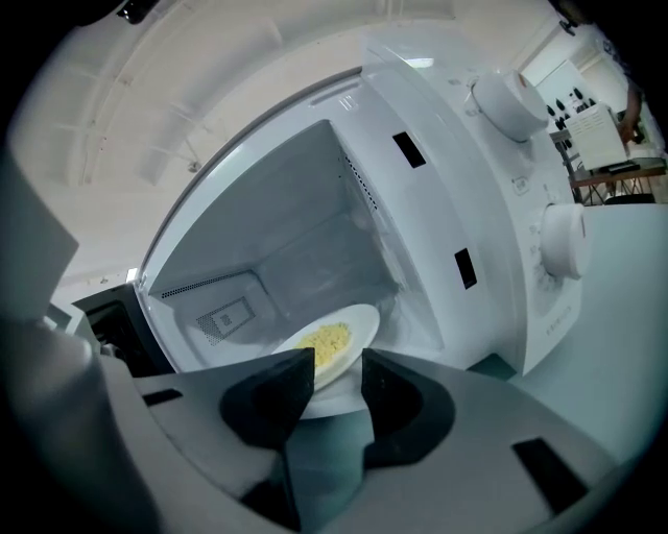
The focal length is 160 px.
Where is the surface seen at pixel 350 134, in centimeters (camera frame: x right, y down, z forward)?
(0.8, -8.2, 7.7)

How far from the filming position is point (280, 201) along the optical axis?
16.5cm

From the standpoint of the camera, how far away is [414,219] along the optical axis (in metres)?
0.082

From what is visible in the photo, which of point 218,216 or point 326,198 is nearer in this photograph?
point 218,216

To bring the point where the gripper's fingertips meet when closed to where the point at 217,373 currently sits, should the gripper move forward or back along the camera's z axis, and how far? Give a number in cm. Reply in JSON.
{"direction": "back", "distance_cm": 5.2}

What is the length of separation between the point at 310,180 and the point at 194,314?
27.4 cm

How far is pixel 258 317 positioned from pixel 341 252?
25.4 cm

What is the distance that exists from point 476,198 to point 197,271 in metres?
0.325

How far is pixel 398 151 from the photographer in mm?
75

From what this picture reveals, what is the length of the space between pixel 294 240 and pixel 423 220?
315 millimetres

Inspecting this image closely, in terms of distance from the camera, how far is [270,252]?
35.0 centimetres

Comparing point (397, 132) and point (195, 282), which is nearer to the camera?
point (397, 132)

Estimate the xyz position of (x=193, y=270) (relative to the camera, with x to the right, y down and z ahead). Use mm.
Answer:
(-210, 1, 185)

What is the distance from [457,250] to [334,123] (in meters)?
0.109

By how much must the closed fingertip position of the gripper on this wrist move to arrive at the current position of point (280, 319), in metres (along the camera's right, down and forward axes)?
(-0.139, 0.076, 0.278)

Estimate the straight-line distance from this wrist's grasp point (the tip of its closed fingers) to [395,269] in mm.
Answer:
99

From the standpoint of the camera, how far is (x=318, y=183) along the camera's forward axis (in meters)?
0.164

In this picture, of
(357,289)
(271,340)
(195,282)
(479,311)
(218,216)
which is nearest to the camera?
(479,311)

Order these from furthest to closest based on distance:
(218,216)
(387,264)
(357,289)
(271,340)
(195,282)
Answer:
(357,289)
(271,340)
(195,282)
(387,264)
(218,216)

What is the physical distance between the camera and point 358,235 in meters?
0.345

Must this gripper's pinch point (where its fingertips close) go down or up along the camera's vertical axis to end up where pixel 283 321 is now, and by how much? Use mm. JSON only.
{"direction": "down", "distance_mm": 81}

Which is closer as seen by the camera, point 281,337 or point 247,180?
point 247,180

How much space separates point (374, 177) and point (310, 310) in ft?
1.161

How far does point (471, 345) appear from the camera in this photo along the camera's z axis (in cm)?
9.0

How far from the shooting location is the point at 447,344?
94 mm

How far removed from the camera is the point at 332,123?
7.8 centimetres

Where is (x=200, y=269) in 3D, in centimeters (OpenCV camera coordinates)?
(-20.9, 0.0, 19.8)
